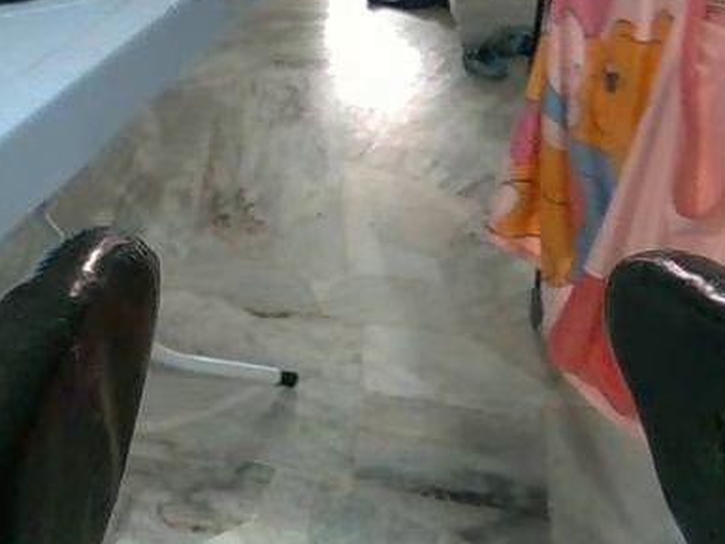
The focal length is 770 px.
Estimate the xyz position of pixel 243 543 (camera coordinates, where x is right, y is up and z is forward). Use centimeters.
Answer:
(-14.7, -33.4, 96.0)

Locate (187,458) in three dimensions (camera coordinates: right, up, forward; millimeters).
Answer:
(-240, -254, 1053)

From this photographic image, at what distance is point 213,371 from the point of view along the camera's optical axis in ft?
3.622

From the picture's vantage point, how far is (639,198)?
0.715 metres

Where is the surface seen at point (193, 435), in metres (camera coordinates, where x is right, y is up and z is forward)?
(-0.239, -0.229, 1.080)

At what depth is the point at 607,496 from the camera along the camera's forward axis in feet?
3.357

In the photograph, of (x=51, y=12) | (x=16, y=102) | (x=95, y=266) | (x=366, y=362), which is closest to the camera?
(x=95, y=266)

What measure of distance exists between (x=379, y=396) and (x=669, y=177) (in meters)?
0.584

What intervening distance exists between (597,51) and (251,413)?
698 mm

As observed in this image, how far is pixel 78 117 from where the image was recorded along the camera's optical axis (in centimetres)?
38.0

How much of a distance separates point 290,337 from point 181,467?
0.918 feet

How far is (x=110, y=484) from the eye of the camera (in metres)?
0.085

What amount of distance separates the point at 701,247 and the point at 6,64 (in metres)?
0.575

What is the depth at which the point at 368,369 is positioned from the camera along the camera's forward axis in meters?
1.185

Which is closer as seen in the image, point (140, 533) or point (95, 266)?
point (95, 266)

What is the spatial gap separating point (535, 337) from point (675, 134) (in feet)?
2.020

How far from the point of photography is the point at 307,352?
3.957 ft

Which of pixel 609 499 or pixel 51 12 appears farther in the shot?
pixel 609 499

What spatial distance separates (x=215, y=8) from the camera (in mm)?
520

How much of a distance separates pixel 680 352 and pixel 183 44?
0.448 m

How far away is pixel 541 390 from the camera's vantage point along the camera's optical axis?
115.4 cm

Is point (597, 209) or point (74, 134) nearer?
point (74, 134)

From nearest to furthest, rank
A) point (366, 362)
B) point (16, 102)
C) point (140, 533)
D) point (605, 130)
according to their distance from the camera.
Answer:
1. point (16, 102)
2. point (605, 130)
3. point (140, 533)
4. point (366, 362)
